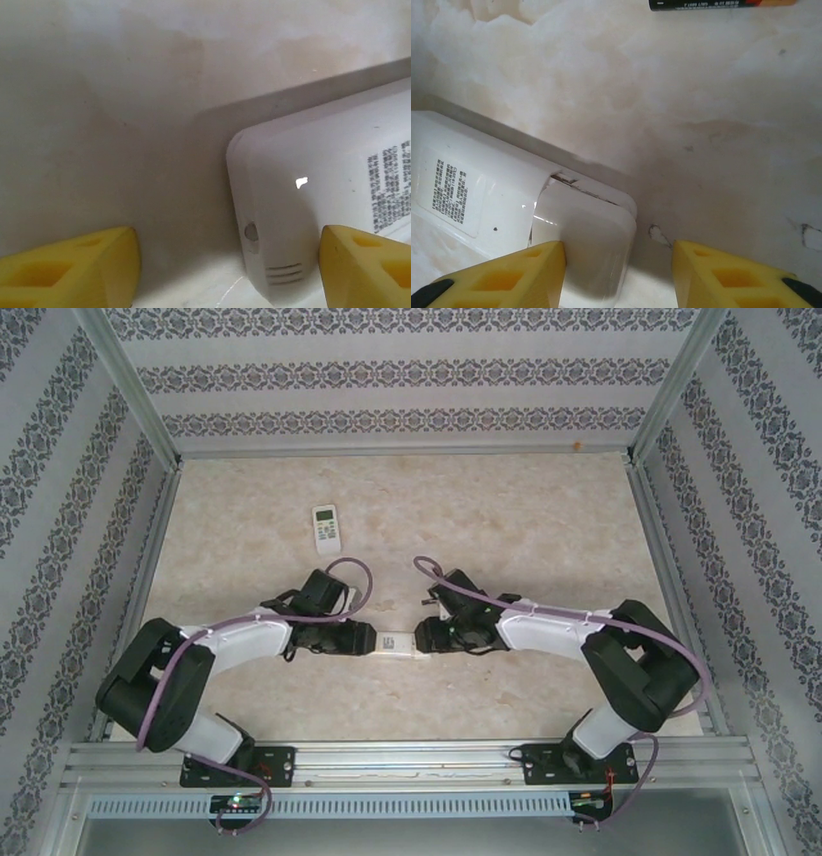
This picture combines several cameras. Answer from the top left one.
fingertips to the white remote at (x=344, y=165) along approach axis (cm)	1.2
gripper-frame in-plane end effector move to the white remote at (x=344, y=165) (cm)	right: 3.3, up: 1.6
